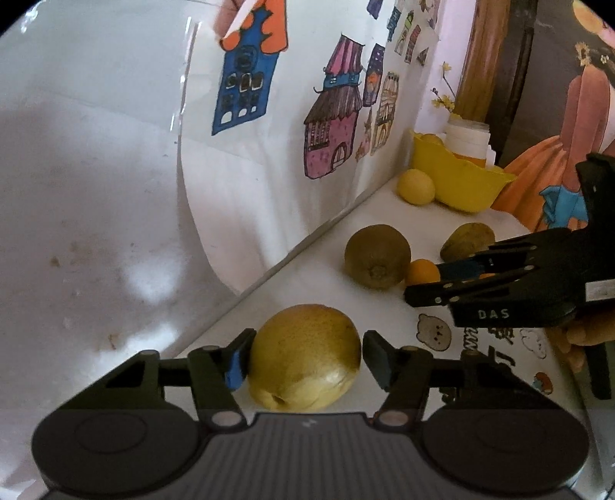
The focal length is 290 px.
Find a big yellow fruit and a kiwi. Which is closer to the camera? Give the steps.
Big yellow fruit: at (306, 353), depth: about 11.6 cm
Kiwi: at (376, 255), depth: about 21.6 cm
Depths: 11.6 < 21.6
Closer to the camera: big yellow fruit
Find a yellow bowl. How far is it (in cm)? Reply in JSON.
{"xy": [466, 186], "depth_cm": 40.6}
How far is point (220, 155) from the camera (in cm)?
12.0
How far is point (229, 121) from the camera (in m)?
0.115
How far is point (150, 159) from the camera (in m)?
0.091
